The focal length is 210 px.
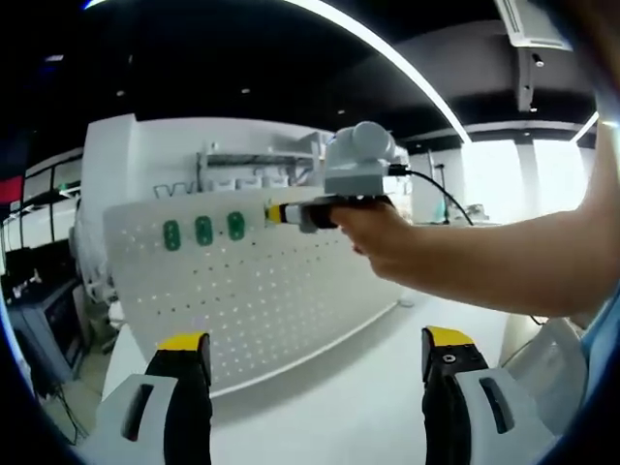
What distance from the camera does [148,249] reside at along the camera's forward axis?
0.224 meters

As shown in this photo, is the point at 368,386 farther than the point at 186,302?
Yes

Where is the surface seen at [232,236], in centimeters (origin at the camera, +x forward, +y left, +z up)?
(30.4, 12.4, -0.1)

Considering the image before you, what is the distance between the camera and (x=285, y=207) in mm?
264

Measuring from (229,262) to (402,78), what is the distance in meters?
3.116

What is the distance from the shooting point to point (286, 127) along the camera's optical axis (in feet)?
9.991

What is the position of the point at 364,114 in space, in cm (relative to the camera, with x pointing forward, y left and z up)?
(308.8, -91.2, 213.3)

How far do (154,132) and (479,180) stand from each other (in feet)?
21.376

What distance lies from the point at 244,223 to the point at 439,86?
11.413 ft

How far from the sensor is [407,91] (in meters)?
2.332

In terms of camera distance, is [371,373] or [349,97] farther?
[349,97]

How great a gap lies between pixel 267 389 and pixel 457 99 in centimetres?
415.7

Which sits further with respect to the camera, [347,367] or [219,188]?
[219,188]

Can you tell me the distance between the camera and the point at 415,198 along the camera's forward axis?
4770 mm

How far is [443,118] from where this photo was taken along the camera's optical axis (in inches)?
123.17

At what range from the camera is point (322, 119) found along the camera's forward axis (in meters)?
3.101

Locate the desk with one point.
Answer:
(329, 417)

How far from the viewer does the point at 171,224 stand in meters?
0.245

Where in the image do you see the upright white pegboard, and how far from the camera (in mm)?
[252,291], 328 mm
